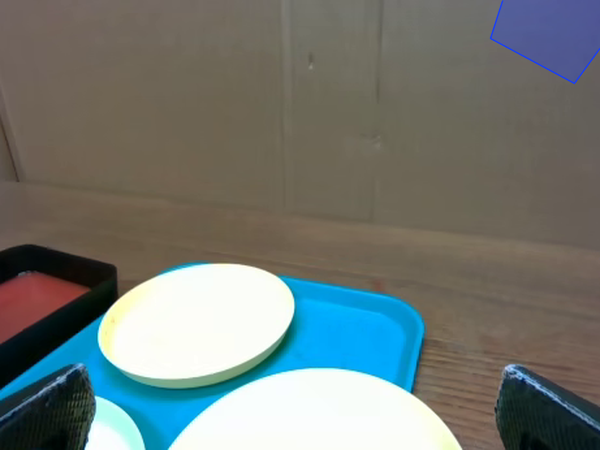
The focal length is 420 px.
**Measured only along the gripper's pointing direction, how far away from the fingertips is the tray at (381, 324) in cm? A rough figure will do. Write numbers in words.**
Twenty-six centimetres

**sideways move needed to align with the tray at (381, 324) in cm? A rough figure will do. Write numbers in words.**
Eight centimetres right

